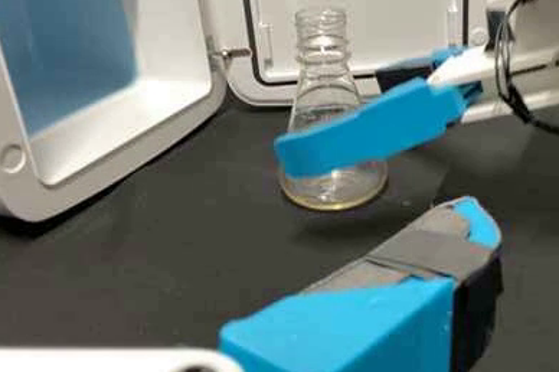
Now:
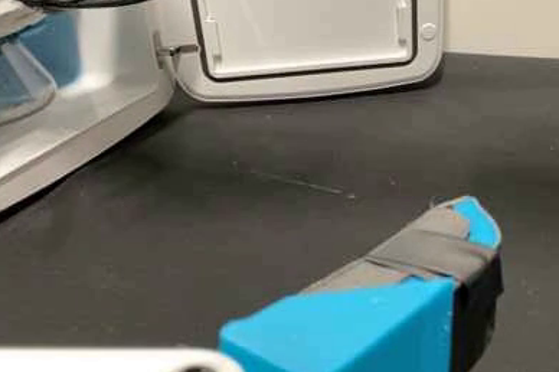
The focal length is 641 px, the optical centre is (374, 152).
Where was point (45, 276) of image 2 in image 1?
[106, 276]
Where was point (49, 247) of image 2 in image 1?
[109, 248]
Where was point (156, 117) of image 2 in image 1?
[209, 119]
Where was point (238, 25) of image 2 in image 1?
[289, 29]
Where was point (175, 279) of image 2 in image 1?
[231, 282]
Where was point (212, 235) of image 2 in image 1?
[266, 240]
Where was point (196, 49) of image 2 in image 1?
[248, 53]
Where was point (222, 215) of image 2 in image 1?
[275, 219]
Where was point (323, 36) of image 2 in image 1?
[373, 40]
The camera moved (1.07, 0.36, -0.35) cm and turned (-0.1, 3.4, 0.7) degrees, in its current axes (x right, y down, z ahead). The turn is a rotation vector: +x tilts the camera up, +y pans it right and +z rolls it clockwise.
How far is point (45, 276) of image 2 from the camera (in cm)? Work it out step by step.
Match in image 1: (106, 276)
Lens distortion: too large to triangulate
Estimated depth ≈ 39.1 cm
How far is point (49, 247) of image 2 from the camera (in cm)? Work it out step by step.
Match in image 1: (109, 248)
Lens distortion: too large to triangulate
Estimated depth ≈ 42.1 cm
